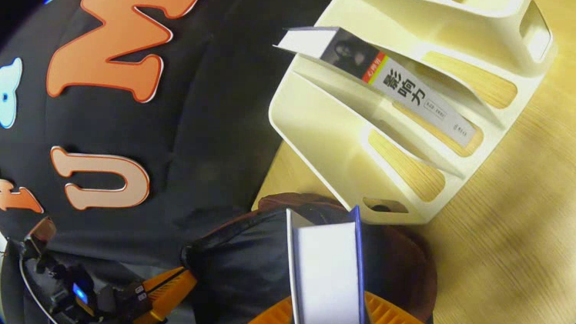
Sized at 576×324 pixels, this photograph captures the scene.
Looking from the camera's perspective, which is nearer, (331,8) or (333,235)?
(333,235)

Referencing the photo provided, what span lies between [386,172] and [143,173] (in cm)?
58.7

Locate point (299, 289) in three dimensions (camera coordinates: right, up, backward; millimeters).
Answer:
(5, -76, -115)

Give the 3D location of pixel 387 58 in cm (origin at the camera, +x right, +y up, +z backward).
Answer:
(7.2, 9.4, -16.5)

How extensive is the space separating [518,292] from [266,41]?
0.693m

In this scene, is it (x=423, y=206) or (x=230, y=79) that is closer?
(x=423, y=206)

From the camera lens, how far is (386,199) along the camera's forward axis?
0.306 metres

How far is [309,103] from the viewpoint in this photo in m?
0.377

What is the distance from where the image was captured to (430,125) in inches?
12.56

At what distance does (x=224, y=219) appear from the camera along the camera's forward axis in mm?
742

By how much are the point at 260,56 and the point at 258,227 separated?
45.4cm

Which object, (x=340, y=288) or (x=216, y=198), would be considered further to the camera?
(x=216, y=198)

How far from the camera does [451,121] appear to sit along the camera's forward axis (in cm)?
22.2

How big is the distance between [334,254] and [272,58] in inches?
21.67

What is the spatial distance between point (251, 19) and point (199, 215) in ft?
2.065

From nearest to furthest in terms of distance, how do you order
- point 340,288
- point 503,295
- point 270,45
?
point 340,288
point 503,295
point 270,45

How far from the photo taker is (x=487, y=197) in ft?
0.798

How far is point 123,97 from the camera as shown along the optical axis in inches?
17.39

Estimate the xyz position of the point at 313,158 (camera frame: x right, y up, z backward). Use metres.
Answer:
(0.031, 0.006, -0.313)

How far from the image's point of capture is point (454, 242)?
10.78 inches

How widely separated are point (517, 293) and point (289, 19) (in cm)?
70.8

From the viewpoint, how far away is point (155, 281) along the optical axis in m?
0.231

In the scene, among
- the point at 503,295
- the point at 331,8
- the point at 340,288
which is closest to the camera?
the point at 340,288
